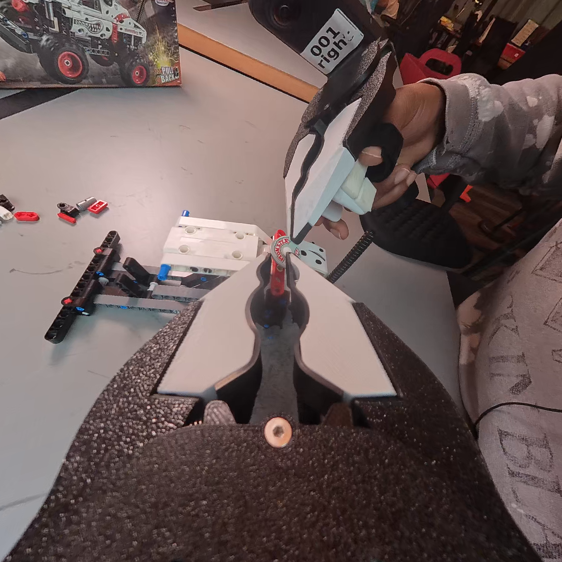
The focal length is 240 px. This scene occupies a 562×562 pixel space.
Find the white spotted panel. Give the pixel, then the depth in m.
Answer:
[314, 258], 0.178 m

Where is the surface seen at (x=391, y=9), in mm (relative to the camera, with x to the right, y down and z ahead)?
(1121, -2765, 2399)

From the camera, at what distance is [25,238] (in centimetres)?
20.2

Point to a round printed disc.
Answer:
[282,248]

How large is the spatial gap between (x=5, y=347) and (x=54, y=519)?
0.606 feet

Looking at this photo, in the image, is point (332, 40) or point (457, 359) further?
point (457, 359)

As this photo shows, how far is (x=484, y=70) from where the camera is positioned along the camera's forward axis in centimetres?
303.4

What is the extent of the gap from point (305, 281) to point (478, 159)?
273 millimetres

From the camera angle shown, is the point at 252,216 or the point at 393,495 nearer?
the point at 393,495

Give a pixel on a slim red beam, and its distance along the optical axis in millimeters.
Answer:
(277,278), 151 millimeters

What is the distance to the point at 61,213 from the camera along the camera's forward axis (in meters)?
0.219

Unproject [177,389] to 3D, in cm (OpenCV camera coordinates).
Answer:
(-2.8, 3.0, 6.4)

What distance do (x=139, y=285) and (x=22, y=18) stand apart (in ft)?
1.144

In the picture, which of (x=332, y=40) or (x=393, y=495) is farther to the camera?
(x=332, y=40)

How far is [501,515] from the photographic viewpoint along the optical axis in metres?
0.044

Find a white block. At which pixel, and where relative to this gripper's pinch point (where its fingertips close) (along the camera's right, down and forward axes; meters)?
(212,248), offset (-0.043, -0.006, -0.005)

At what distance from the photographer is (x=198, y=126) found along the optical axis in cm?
36.8

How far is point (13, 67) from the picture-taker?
282mm

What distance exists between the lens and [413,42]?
7.007 ft

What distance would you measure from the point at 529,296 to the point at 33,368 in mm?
387

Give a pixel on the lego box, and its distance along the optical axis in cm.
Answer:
[88, 42], 30.6 cm

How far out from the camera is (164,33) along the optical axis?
35.0 centimetres

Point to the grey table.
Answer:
(152, 146)
